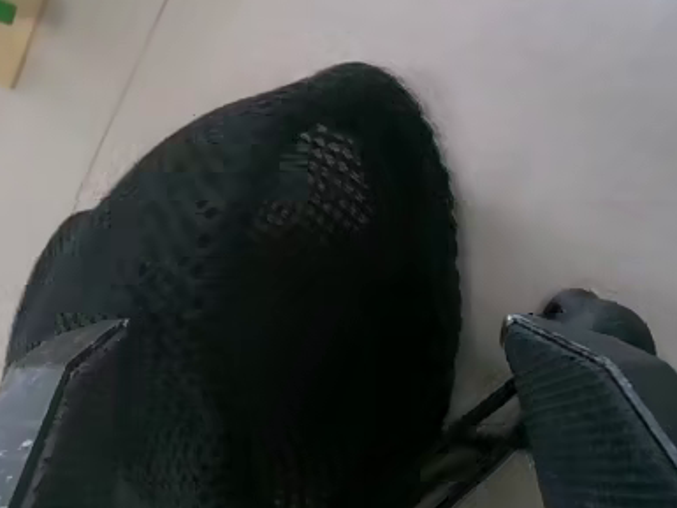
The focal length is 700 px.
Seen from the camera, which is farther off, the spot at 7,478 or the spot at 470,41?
spot at 470,41
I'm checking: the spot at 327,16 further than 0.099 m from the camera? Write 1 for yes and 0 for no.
1
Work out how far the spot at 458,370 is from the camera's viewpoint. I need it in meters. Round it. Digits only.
0.12
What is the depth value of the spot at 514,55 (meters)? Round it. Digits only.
0.13
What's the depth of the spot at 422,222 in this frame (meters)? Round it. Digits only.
0.12
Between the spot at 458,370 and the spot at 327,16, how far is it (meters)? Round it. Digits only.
0.09
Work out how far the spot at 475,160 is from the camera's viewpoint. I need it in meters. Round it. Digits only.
0.13
